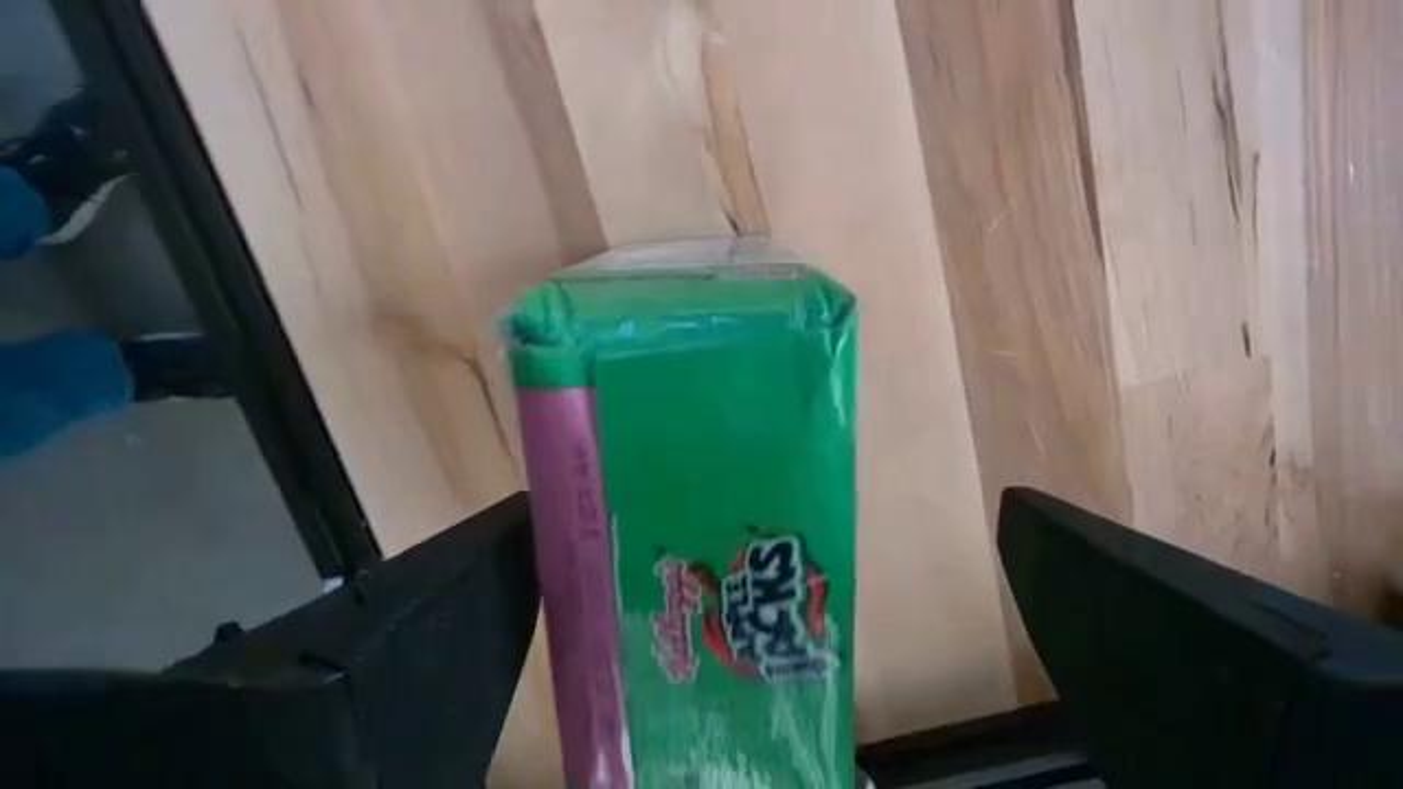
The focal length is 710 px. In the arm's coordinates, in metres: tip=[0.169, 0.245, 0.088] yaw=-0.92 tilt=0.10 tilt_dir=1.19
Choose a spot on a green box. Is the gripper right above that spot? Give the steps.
Green box: at (702, 573)
Spot straight below the gripper: (785, 517)
Gap right in the image ≈ -0.011 m
Gap up in the image ≈ 0.005 m (measured parallel to the ground, though from here the point appears below the landing spot)
Image right, in the arm's axes = (cos(yaw), sin(yaw)) = (cos(-0.92), sin(-0.92)) = (0.606, -0.796)
Image up, in the arm's axes = (-sin(yaw), cos(yaw)) = (0.796, 0.606)
Move = gap right × image right + gap up × image up = -0.011 × (0.606, -0.796) + 0.005 × (0.796, 0.606) = (-0.003, 0.012) m
Goal = tip + move = (0.169, 0.245) + (-0.003, 0.012) = (0.166, 0.257) m
Distance to move = √((-0.003)² + 0.012²) = 0.012 m
Lined up (within 0.02 m)? 0.012 < 0.02, so yes
